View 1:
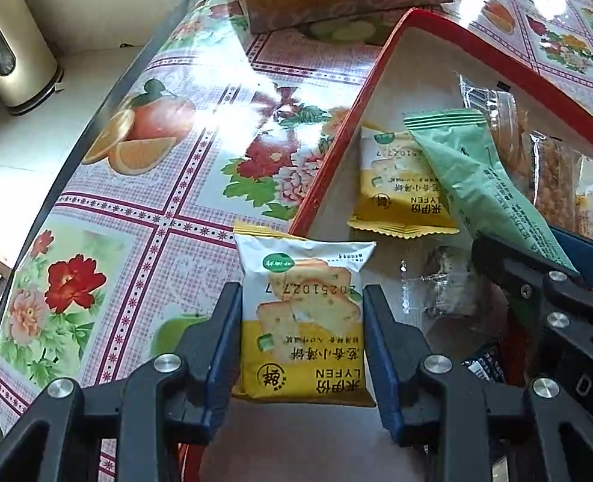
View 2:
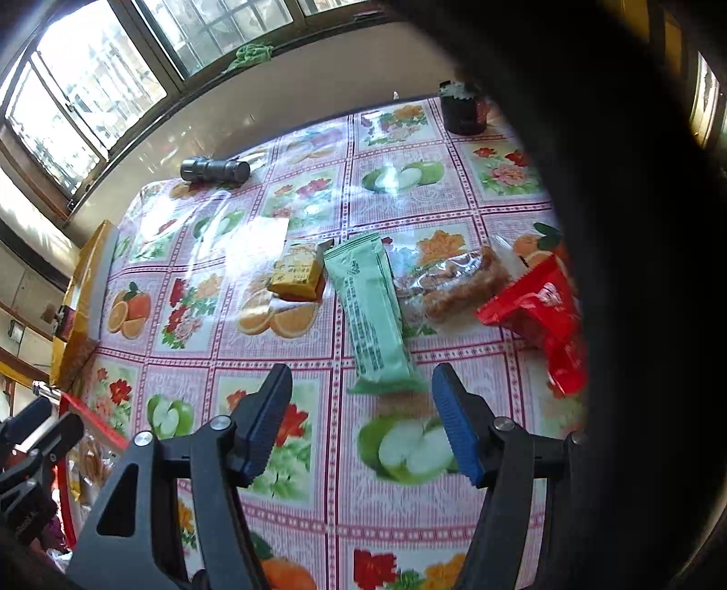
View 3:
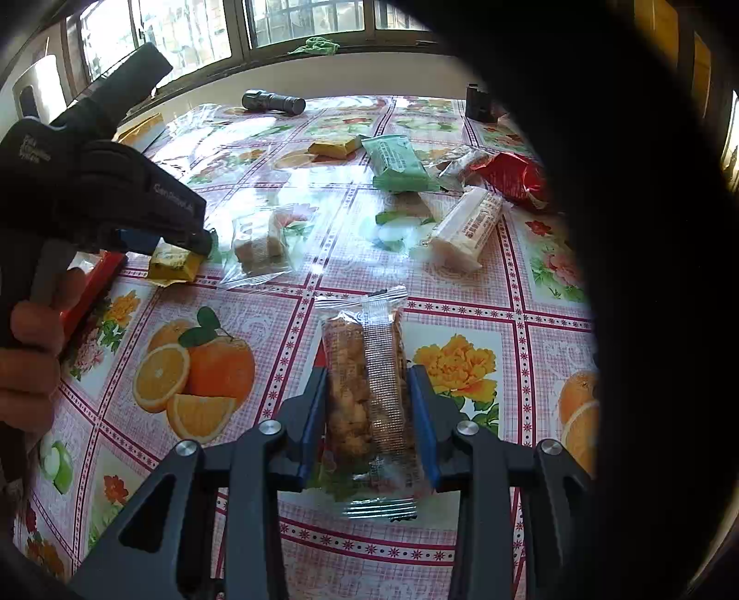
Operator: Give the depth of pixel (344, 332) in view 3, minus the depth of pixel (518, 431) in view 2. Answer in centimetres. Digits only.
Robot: 4.9
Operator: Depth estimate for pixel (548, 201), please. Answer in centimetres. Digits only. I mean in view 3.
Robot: 16.7
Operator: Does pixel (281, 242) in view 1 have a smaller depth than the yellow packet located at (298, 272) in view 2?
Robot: yep
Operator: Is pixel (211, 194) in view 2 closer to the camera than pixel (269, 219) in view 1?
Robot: nope
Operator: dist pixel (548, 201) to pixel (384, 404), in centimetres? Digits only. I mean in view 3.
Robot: 18.1
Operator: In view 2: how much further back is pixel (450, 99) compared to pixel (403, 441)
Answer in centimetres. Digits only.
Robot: 8.1
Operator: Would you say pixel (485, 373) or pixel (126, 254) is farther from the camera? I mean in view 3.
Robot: pixel (126, 254)
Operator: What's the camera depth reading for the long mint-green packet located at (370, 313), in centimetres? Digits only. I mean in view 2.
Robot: 17.5
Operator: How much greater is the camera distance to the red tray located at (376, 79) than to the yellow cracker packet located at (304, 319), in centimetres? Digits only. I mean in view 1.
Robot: 6.7
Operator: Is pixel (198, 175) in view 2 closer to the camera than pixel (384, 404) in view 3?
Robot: nope
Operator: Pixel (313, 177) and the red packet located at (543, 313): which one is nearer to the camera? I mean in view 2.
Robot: red packet located at (543, 313)
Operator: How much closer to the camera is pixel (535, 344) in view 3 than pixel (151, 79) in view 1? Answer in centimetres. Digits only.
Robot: 9.5
